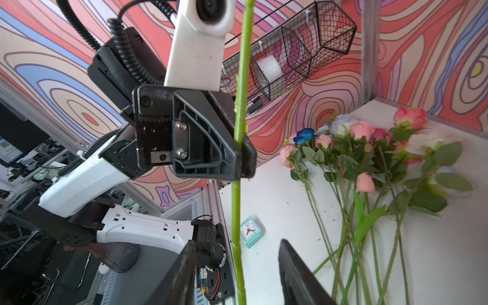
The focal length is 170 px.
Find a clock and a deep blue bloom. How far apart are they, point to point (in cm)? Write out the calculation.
Clock: pixel (251, 233), depth: about 49.7 cm
Deep blue bloom: pixel (305, 134), depth: about 56.7 cm
Gap in the image plane: about 33.5 cm
Depth gap = 56.7 - 49.7 = 7.0 cm
Straight-line distance = sqrt(gap in the image plane^2 + depth gap^2) = sqrt(33.5^2 + 7.0^2) = 34.2 cm
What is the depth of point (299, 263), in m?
0.073
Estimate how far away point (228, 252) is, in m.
0.514
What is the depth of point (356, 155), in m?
0.461
